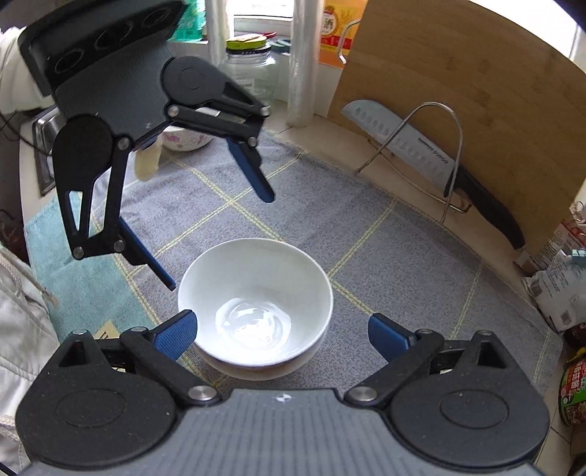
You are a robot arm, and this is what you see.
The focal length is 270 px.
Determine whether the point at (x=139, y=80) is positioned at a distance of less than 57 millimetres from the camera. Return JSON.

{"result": false}

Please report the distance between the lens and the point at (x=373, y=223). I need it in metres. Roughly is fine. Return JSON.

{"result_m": 0.32}

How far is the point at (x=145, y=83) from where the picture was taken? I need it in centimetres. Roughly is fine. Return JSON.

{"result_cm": 13}

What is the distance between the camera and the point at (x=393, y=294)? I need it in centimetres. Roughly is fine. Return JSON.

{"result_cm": 27}

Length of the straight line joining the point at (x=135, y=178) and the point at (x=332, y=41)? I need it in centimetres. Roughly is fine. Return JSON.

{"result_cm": 39}

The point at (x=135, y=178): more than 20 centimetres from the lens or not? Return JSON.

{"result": true}

